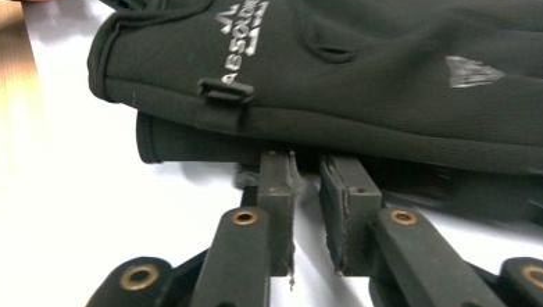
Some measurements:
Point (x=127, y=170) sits 15 cm from the camera.
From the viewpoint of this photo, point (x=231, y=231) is 7 cm away.
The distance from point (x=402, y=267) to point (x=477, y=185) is 6 cm.
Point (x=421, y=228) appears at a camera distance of 7 cm.
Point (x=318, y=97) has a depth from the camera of 9 cm.
